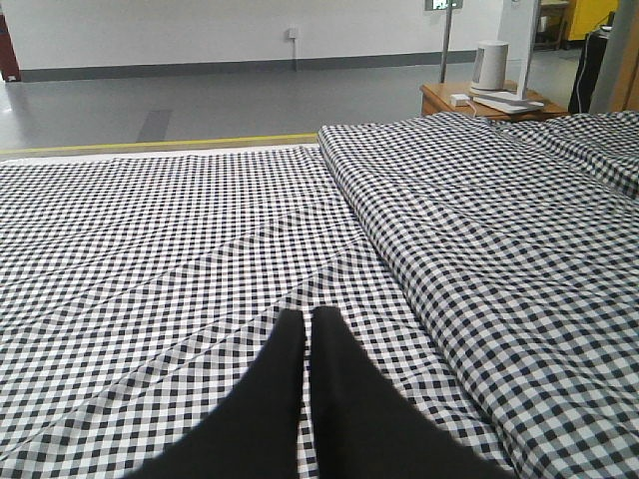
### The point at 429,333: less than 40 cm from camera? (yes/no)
no

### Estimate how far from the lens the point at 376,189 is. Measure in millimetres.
1050 mm

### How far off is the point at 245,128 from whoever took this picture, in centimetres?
328.8 cm

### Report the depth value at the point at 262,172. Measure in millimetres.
1333 mm

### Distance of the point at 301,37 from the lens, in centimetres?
458.3 cm

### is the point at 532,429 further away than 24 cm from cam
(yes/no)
yes

